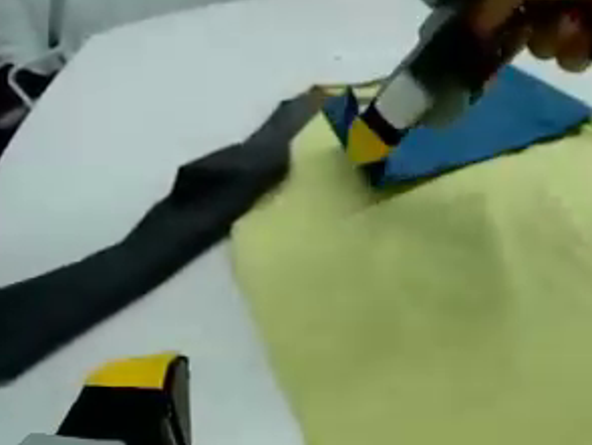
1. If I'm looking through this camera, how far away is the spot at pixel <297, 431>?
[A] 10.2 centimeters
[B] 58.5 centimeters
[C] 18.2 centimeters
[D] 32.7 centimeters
C
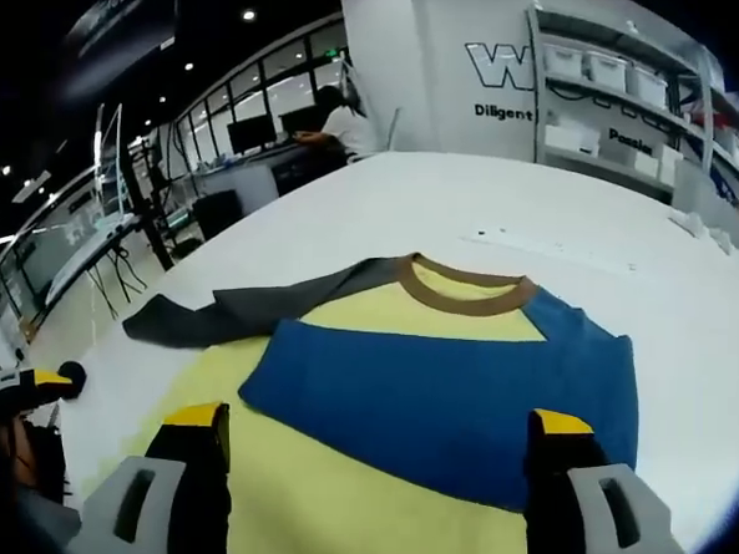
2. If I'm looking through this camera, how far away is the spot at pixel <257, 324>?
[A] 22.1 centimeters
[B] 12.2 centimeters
A
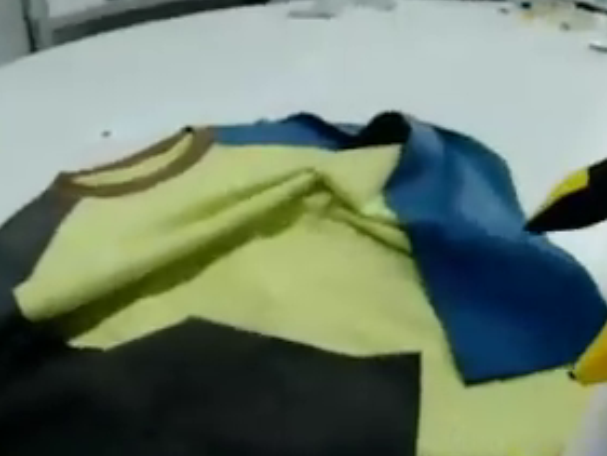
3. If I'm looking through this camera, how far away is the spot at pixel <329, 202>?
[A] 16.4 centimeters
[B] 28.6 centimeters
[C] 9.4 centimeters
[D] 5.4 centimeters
B
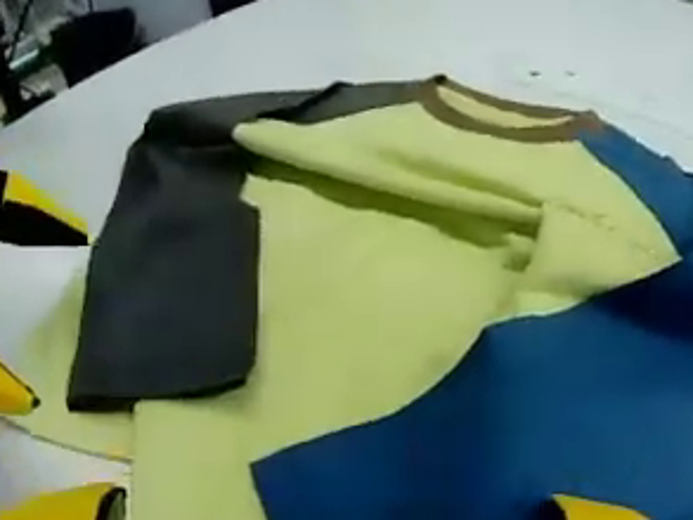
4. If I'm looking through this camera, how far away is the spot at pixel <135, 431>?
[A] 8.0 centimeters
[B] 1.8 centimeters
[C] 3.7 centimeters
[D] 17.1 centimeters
D
